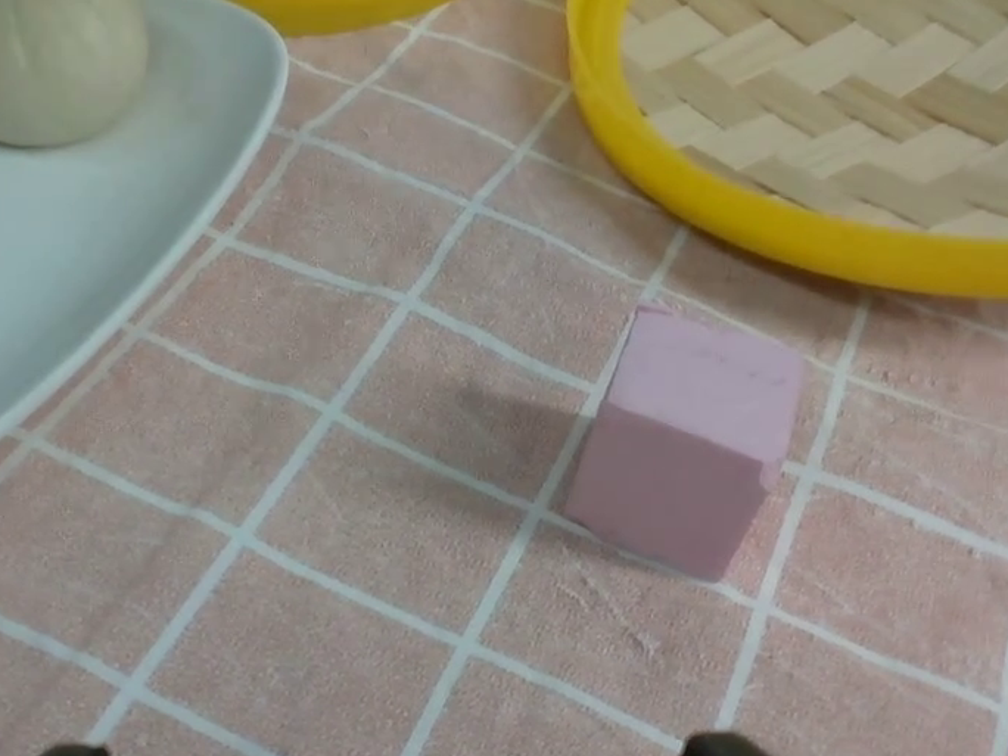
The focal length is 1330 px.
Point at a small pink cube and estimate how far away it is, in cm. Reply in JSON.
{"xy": [687, 441], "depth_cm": 24.8}
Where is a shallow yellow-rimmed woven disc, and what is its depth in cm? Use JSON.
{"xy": [936, 112], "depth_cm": 37.1}
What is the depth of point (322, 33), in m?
0.390
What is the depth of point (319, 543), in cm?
26.1
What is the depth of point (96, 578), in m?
0.248
